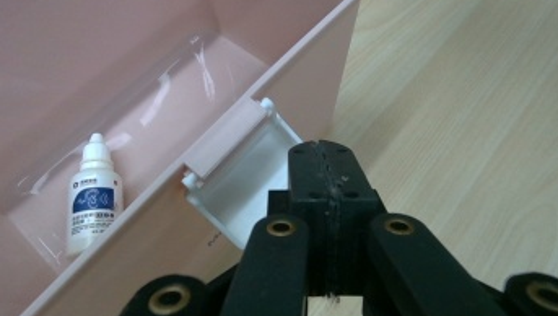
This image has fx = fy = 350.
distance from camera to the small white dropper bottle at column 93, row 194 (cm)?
around 21.2 cm
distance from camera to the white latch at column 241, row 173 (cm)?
around 13.1 cm
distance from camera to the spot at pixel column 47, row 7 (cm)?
around 20.3 cm
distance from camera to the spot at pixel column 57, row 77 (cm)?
around 23.2 cm
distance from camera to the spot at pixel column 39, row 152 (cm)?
around 25.3 cm
